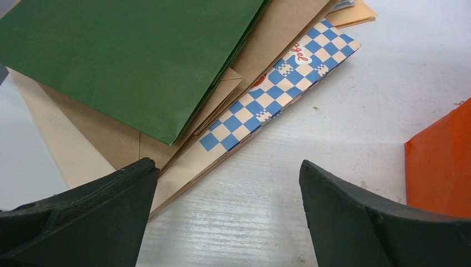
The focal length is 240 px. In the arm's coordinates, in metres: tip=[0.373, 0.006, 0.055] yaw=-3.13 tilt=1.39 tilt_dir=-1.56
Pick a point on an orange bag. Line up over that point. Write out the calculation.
Orange bag: pixel (439, 147)
Where the gripper would land: (227, 186)
Gap right in the image ~ 0.144 m
Gap up in the image ~ 0.014 m
Image right, in the arm's axes = (cos(yaw), sin(yaw)) = (cos(-3.13), sin(-3.13)) = (-1.000, -0.012)
Image up, in the arm's axes = (-sin(yaw), cos(yaw)) = (0.012, -1.000)
Move = gap right * image right + gap up * image up = 0.144 * (-1.000, -0.012) + 0.014 * (0.012, -1.000) = (-0.144, -0.016) m
Goal = tip + move = (0.373, 0.006) + (-0.144, -0.016) = (0.229, -0.010) m
Distance to move = sqrt((-0.144)**2 + (-0.016)**2) = 0.145 m
Already lined up (within 0.02 m)? 0.145 >= 0.02, so no
